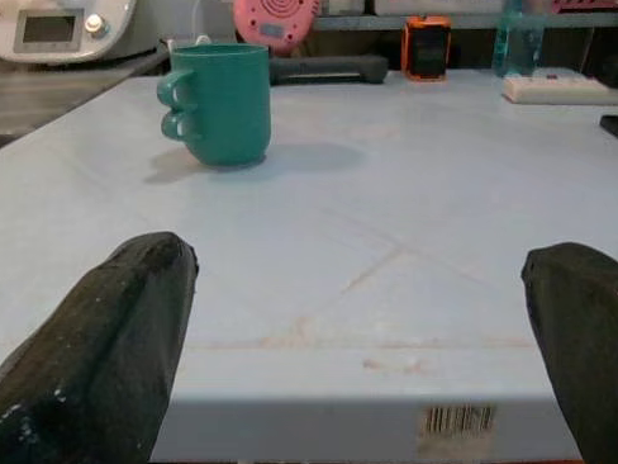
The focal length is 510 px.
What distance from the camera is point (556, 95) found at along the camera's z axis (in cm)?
64.3

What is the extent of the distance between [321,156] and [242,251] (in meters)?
0.18

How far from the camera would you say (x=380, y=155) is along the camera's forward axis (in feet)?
1.52

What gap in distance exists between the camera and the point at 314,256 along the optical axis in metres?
0.30

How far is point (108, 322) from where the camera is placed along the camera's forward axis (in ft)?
0.22

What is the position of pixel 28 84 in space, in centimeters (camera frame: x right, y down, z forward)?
(-44.1, -23.1, 82.4)

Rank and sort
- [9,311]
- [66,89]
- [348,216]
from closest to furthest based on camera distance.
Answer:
[9,311] → [348,216] → [66,89]

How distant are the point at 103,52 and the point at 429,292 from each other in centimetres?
83.4

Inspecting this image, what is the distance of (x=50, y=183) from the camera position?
424 millimetres

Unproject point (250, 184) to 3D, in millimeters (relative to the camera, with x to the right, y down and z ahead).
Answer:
(-46, -37, 405)

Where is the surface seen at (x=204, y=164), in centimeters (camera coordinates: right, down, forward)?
(-9.1, -5.8, 45.0)

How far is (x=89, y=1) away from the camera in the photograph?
0.92m

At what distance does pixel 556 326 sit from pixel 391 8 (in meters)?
0.84

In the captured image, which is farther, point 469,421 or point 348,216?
point 348,216

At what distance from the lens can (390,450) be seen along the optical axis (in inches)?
8.15

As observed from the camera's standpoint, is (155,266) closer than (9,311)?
Yes

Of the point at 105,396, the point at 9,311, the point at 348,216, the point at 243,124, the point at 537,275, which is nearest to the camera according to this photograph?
the point at 105,396

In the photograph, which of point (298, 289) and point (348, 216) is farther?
point (348, 216)

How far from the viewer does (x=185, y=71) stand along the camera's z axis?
0.39 m

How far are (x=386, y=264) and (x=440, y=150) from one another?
0.723 ft

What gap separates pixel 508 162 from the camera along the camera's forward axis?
441mm

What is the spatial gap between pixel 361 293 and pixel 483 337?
65 mm

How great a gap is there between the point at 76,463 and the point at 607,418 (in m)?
0.07
